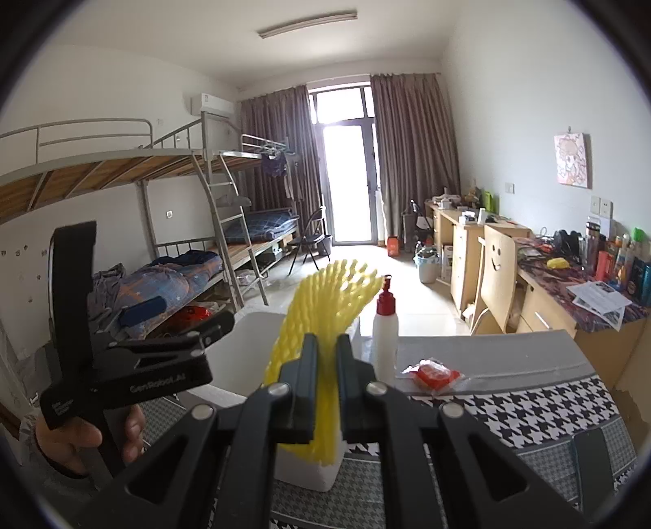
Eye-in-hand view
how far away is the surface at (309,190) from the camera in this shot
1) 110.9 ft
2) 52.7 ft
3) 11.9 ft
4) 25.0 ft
3) 11.9 ft
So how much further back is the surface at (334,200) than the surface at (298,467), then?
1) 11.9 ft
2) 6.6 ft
1) 11.9 ft
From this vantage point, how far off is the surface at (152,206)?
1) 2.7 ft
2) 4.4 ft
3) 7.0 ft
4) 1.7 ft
3) 7.0 ft
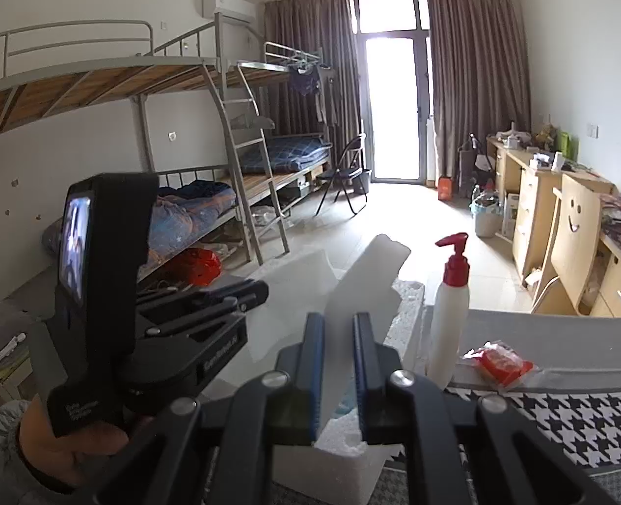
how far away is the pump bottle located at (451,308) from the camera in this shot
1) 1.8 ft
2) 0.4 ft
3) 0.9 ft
3) 0.9 ft
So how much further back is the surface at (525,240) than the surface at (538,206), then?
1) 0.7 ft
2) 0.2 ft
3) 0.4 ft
1) 0.7 ft
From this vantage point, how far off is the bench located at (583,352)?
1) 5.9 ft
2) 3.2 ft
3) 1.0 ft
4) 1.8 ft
3) 1.0 ft
